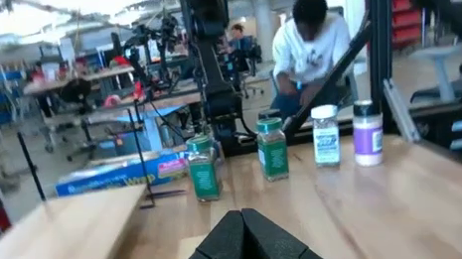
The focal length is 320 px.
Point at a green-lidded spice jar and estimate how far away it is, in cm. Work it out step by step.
Pixel: (271, 138)
Edges: (269, 118), (275, 179)
Size in pixels = √((275 - 269)² + (179 - 118)²) = 61 px
Real size ≈ 11.1 cm
Distance = focal length × real size / size in pixels = 320 × 11.1 / 61 = 58.2 cm
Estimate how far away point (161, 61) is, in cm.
262.5
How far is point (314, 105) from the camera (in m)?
0.718
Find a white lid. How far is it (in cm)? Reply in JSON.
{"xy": [324, 111], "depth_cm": 57.3}
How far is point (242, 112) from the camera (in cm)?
73.9
